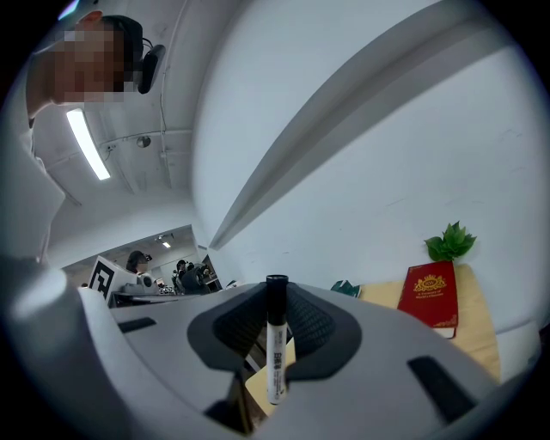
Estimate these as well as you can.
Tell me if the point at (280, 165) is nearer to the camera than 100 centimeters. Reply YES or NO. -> YES
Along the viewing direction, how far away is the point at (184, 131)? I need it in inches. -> ~59.9 inches
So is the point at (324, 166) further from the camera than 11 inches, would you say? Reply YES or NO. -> YES
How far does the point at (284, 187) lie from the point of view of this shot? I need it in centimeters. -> ~76.2 centimeters
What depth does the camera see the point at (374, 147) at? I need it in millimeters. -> ~371 millimeters
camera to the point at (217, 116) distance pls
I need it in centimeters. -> ~85.6 centimeters
